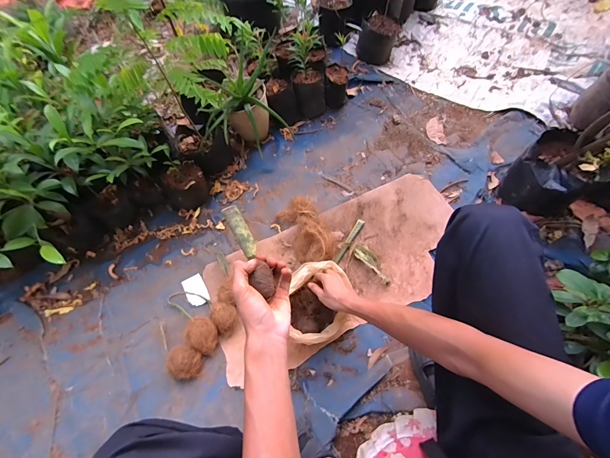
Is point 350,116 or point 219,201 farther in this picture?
point 350,116

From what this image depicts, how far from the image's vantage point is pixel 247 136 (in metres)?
1.07

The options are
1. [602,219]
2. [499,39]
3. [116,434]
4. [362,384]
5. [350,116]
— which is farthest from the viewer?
[499,39]

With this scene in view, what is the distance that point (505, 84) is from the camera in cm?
124.5

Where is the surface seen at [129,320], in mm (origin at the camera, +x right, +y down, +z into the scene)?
(-513, 266, 871)

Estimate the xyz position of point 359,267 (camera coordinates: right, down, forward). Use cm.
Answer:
(16.5, 11.7, 90.9)

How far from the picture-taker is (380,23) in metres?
1.22

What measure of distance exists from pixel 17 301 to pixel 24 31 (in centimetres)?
77.0

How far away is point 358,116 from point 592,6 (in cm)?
157.7

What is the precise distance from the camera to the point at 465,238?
408mm

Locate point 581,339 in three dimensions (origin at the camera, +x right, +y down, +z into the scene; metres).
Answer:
(0.514, 0.205, 0.555)

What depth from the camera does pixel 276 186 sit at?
3.498ft

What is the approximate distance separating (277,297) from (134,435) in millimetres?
222

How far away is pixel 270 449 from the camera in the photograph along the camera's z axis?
317mm

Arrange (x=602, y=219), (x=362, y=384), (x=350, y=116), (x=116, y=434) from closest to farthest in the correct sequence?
1. (x=116, y=434)
2. (x=362, y=384)
3. (x=602, y=219)
4. (x=350, y=116)

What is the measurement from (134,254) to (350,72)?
113.5 centimetres

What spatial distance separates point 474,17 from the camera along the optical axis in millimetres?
1474

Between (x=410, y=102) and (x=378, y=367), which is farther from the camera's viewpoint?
(x=410, y=102)

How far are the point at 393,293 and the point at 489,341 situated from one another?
0.48 meters

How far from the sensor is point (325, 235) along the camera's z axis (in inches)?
34.48

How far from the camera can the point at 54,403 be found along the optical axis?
769mm

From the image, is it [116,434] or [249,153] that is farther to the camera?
[249,153]

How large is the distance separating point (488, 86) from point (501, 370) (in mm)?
1305
